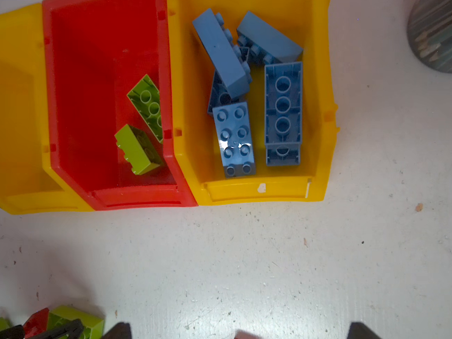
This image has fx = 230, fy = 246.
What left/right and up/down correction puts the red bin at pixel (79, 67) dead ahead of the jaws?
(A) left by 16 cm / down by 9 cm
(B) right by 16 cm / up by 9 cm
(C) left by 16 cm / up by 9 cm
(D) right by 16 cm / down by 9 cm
C
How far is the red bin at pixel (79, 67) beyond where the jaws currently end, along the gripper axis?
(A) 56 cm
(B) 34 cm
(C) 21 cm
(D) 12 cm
C
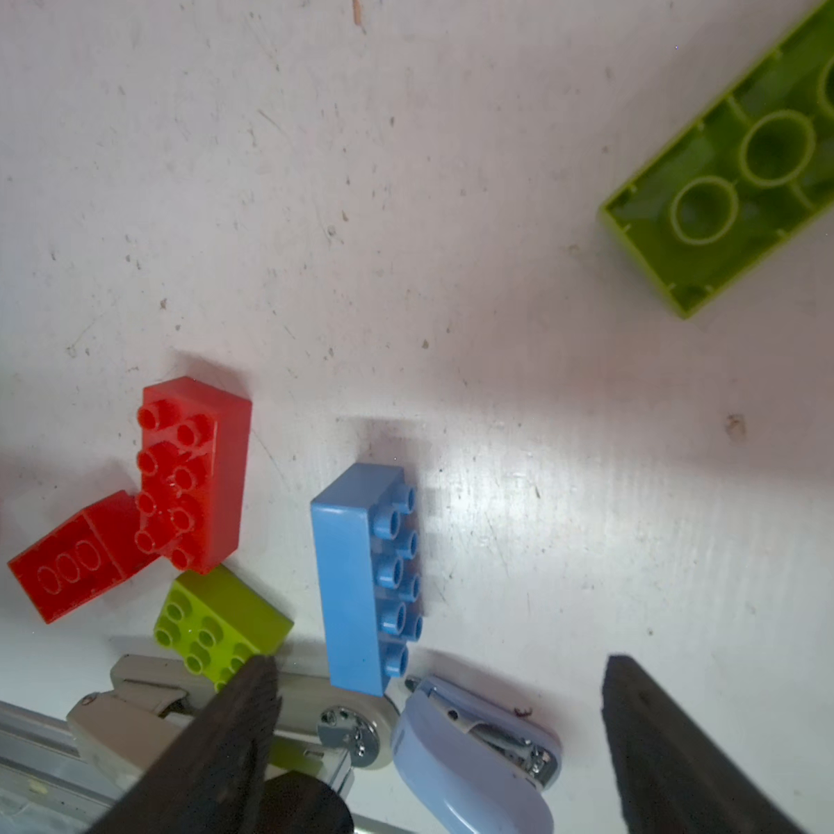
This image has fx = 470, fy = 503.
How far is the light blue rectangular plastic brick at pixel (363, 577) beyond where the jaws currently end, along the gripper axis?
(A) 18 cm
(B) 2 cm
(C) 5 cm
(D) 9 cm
C
